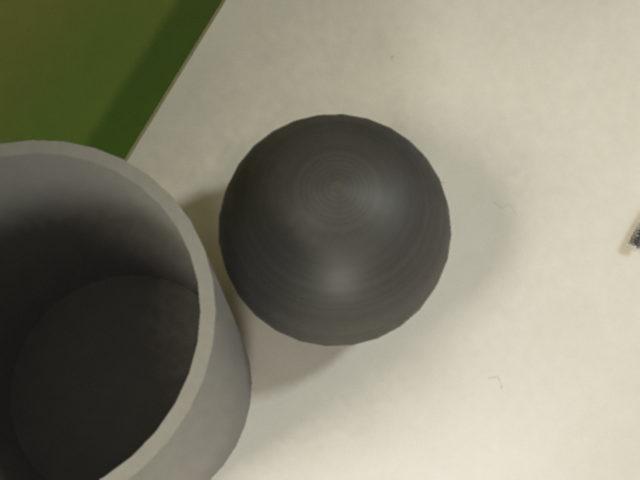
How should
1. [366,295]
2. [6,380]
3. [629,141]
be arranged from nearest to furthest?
[366,295], [6,380], [629,141]

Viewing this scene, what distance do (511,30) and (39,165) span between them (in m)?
0.186

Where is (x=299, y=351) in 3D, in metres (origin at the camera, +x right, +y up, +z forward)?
(-0.007, -0.035, 0.262)

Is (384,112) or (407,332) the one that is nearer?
(407,332)

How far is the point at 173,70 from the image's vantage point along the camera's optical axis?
1.320ft

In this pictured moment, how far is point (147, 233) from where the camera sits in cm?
21.4

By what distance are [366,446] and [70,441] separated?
0.090 meters

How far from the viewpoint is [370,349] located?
0.262 metres

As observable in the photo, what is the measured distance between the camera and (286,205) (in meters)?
0.209

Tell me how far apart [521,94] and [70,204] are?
0.164 metres

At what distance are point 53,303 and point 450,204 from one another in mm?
133

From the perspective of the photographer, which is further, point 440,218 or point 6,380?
point 6,380

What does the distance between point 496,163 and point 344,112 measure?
0.055 m

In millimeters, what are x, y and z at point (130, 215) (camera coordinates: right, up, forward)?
(-47, 6, 203)

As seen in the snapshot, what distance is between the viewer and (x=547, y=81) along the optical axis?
29.2 centimetres

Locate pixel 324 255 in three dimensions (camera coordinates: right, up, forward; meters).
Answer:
(0.001, -0.004, 0.206)

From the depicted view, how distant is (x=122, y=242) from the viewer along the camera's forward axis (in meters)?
0.231

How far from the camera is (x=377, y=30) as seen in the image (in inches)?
11.71

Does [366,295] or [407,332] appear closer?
[366,295]

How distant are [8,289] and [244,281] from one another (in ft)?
0.220

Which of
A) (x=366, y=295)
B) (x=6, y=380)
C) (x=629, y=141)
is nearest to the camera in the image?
(x=366, y=295)

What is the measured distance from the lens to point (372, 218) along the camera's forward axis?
20.7 cm

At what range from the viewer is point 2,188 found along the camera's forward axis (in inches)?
7.32
